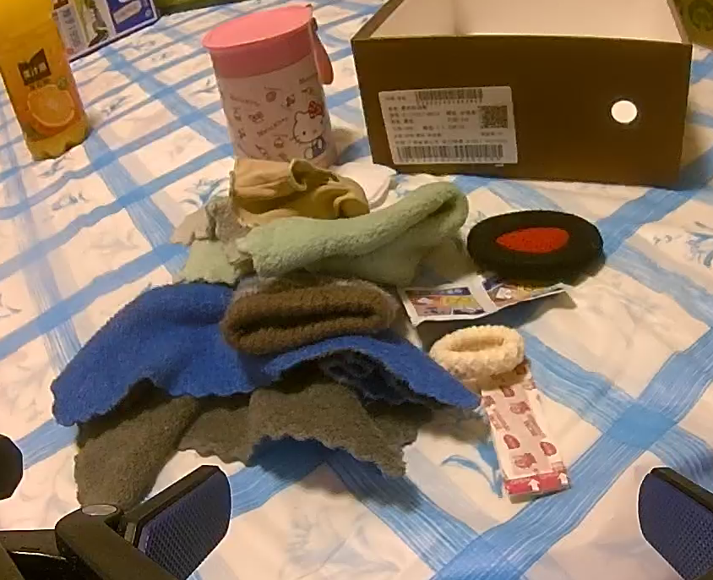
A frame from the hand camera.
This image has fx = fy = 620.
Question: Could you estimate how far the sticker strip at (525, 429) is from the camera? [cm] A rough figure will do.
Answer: Around 30 cm.

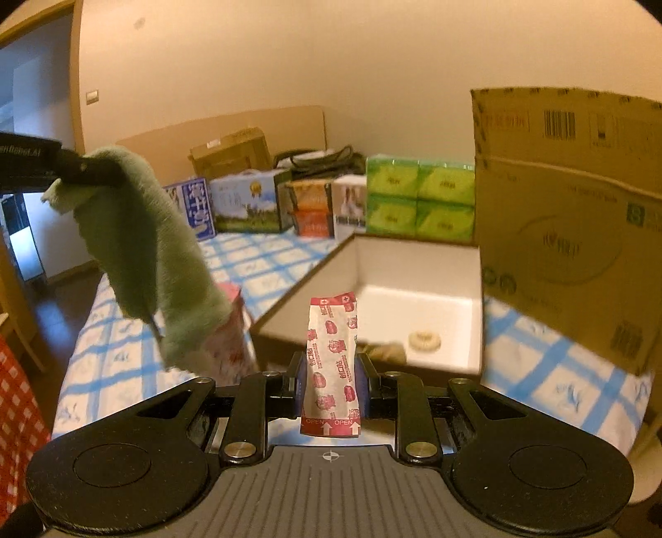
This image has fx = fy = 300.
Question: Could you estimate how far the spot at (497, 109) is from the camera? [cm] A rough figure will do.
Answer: Around 40 cm.

